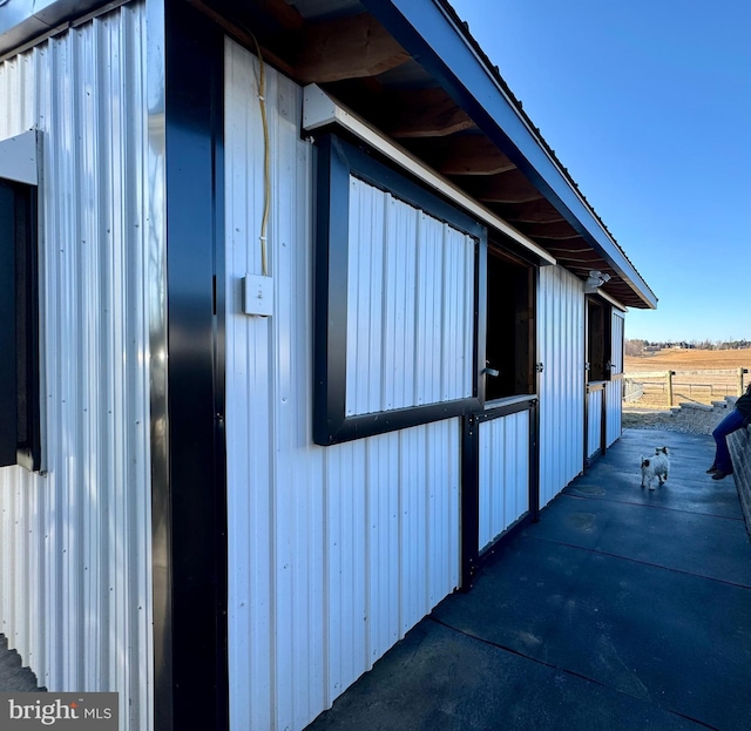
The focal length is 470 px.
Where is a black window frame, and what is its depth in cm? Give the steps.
Pixel: (337, 292)
Endpoints: (363, 149), (379, 433)
Size in pixels = √((379 − 363)² + (433 − 149)²) = 284 px
Actual size ≈ 121.7 cm
Depth = focal length × actual size ÷ size in pixels = 470 × 121.7 ÷ 284 = 201.4 cm
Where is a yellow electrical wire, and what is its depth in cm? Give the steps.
Pixel: (264, 155)
Endpoints: (252, 35), (266, 275)
Size in pixels = √((266 − 252)² + (275 − 35)²) = 240 px
Actual size ≈ 92.5 cm
Depth = focal length × actual size ÷ size in pixels = 470 × 92.5 ÷ 240 = 181.1 cm
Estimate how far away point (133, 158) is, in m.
1.695
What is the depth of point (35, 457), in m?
1.999
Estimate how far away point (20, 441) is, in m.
2.012
